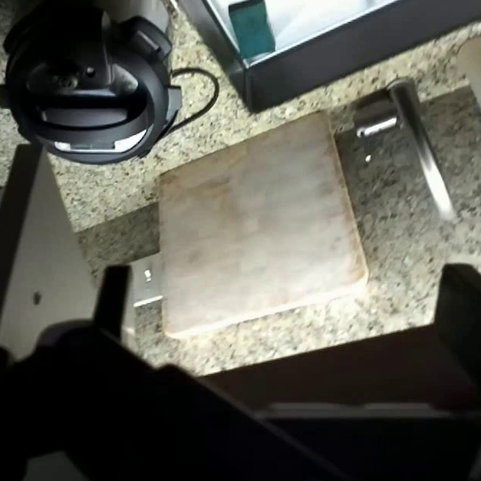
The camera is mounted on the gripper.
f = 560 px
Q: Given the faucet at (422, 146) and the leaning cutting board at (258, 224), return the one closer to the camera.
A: the faucet
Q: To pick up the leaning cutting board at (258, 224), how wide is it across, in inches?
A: approx. 14.7 inches
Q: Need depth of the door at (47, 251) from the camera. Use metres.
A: approx. 0.357 metres
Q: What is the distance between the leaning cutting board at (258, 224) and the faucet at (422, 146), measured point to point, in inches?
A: approx. 13.7 inches
